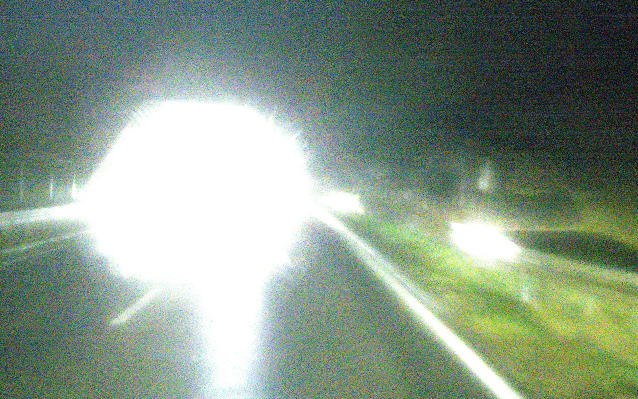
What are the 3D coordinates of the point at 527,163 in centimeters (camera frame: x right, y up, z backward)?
(319, 48, -1727)

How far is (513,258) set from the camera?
55.8ft

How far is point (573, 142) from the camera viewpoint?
70.5ft

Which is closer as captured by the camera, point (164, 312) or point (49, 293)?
point (164, 312)

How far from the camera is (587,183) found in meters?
17.4

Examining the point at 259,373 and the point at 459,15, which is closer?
the point at 259,373

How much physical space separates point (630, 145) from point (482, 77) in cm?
2230

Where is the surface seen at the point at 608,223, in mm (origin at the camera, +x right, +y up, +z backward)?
(4322, -420, -16891)

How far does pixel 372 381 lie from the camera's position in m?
8.68

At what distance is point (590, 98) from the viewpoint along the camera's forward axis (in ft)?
91.3

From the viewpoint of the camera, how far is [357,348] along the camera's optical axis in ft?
34.1

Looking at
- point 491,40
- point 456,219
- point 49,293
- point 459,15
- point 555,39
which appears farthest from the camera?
point 459,15

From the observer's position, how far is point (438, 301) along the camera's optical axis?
1398 centimetres

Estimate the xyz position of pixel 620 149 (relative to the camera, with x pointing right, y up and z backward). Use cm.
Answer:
(512, 77, -1919)

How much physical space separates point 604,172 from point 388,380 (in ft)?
31.4

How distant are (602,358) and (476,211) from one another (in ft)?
34.0

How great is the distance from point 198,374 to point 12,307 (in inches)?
202

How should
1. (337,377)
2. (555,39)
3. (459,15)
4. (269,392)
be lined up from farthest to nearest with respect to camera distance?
(459,15), (555,39), (337,377), (269,392)

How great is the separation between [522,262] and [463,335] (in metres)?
5.84

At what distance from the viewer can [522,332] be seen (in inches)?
429

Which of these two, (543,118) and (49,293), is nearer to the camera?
(49,293)

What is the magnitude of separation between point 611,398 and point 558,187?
933 cm

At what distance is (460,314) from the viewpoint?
42.2 feet
